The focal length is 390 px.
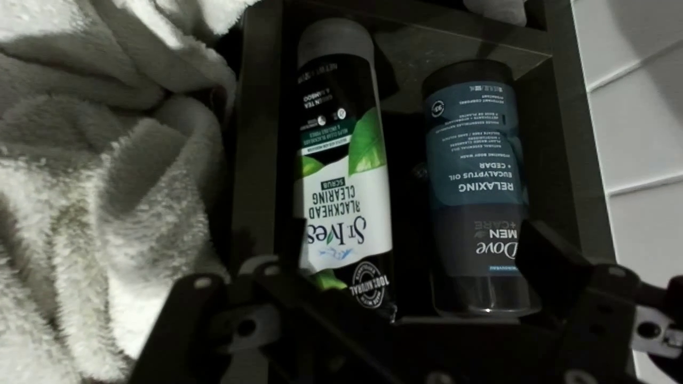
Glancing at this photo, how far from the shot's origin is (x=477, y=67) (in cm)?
25.8

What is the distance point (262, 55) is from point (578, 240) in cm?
21.2

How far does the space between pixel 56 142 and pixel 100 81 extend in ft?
0.137

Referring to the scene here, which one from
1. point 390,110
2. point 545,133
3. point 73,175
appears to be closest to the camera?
point 73,175

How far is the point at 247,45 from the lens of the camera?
0.199 meters

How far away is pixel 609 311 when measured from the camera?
9.1 centimetres

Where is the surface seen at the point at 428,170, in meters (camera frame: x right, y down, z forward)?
(0.061, -0.015, 0.276)

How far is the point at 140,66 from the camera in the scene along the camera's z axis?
205 mm

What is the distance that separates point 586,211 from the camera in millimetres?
239

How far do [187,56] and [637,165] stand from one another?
0.847ft

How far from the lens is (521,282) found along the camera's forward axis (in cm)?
23.2

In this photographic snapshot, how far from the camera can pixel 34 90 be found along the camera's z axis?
17.7 cm

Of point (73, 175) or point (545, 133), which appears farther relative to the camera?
point (545, 133)

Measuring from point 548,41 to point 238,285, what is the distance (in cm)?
25.4

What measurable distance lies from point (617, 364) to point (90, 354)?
0.172 m

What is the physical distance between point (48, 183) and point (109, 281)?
1.68 inches

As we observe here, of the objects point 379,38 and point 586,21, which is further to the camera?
point 586,21

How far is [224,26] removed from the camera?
0.715 ft

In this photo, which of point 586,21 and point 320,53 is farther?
point 586,21

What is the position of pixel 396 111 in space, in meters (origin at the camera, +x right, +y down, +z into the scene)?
(0.044, -0.065, 0.316)

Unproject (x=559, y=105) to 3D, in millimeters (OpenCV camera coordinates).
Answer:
(140, -56, 252)

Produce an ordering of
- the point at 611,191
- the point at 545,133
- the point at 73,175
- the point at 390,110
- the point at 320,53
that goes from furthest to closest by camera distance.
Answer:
the point at 390,110, the point at 545,133, the point at 611,191, the point at 320,53, the point at 73,175

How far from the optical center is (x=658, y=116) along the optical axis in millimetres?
214
